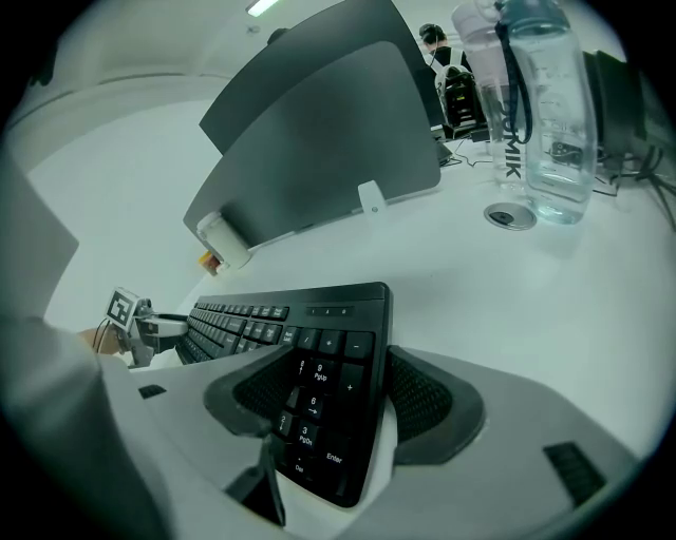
1. Depth to the spot at x=401, y=363, please.
Options: 81 millimetres | 153 millimetres
81 millimetres
2. Depth to the spot at x=404, y=206, please.
Options: 253 millimetres | 481 millimetres
253 millimetres
3. Depth to the spot at x=264, y=255, please.
Options: 390 millimetres | 803 millimetres
390 millimetres
4. Depth to the spot at x=322, y=320, please.
Options: 78 millimetres | 110 millimetres
110 millimetres
5. Depth to the spot at x=275, y=162, please.
Options: 254 millimetres | 137 millimetres | 472 millimetres | 878 millimetres
254 millimetres
